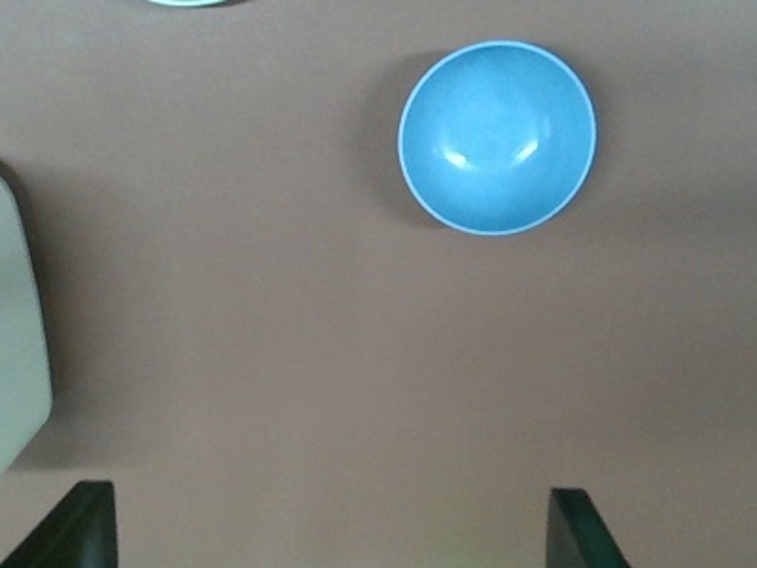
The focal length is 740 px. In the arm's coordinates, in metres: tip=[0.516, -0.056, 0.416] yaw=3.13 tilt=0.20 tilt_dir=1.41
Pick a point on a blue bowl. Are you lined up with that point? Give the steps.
Blue bowl: pixel (496, 129)
Where the gripper would land: (381, 174)
Gap right in the image ~ 0.087 m
Gap up in the image ~ 0.035 m
Image right, in the arm's axes = (cos(yaw), sin(yaw)) = (cos(3.13), sin(3.13)) = (-1.000, 0.012)
Image up, in the arm's axes = (-sin(yaw), cos(yaw)) = (-0.012, -1.000)
Move = gap right * image right + gap up * image up = 0.087 * (-1.000, 0.012) + 0.035 * (-0.012, -1.000) = (-0.087, -0.034) m
Goal = tip + move = (0.516, -0.056) + (-0.087, -0.034) = (0.429, -0.090) m
Length of the move = sqrt((-0.087)**2 + (-0.034)**2) = 0.093 m
Lined up (within 0.02 m)? 0.093 >= 0.02, so no
